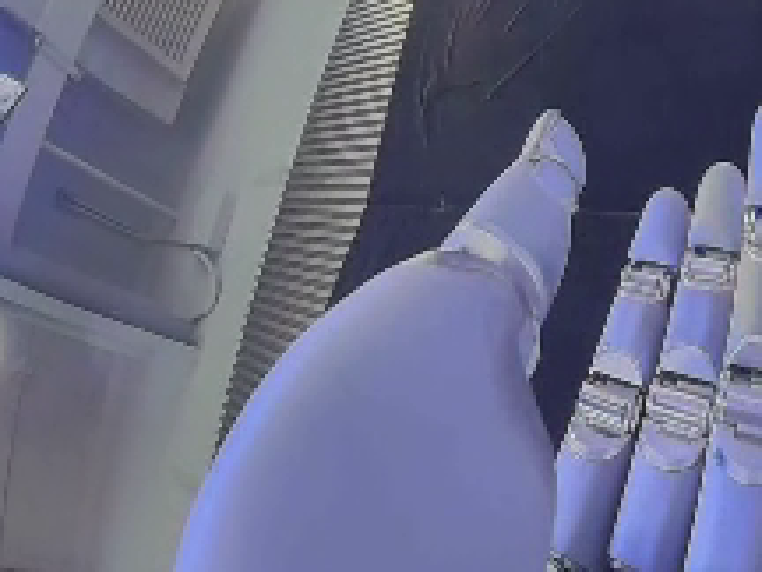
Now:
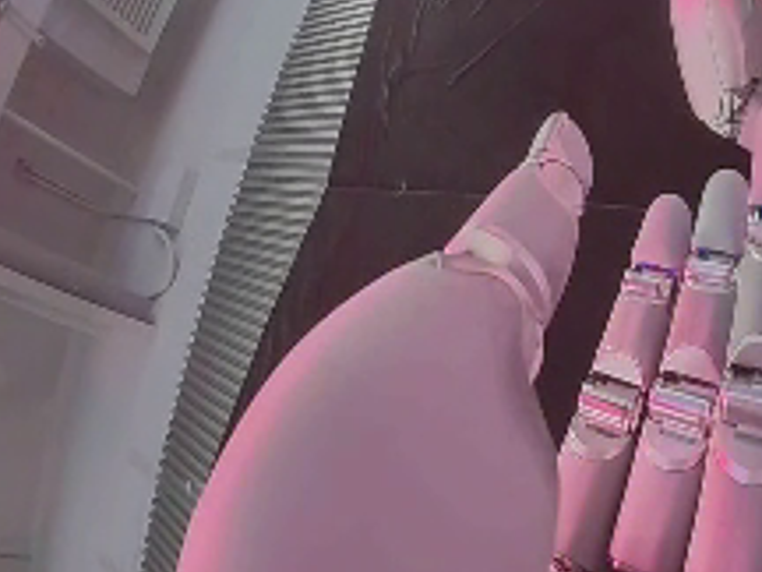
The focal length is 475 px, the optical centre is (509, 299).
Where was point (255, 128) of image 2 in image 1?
[293, 150]
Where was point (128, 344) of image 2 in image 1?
[172, 366]
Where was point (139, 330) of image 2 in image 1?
[182, 352]
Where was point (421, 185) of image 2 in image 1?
[463, 202]
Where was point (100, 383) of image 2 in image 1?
[145, 406]
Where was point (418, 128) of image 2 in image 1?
[457, 145]
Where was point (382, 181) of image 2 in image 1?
[423, 199]
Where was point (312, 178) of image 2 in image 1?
[351, 197]
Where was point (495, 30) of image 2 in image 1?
[531, 42]
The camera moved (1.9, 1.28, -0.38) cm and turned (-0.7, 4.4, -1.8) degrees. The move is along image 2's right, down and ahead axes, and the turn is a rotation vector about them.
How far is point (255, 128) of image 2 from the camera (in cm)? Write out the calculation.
Same point in image 1: (293, 150)
Lens distortion: too large to triangulate
Depth ≈ 144.1 cm
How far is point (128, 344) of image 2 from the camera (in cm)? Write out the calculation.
Same point in image 1: (172, 366)
Lens distortion: too large to triangulate
Depth ≈ 141.7 cm
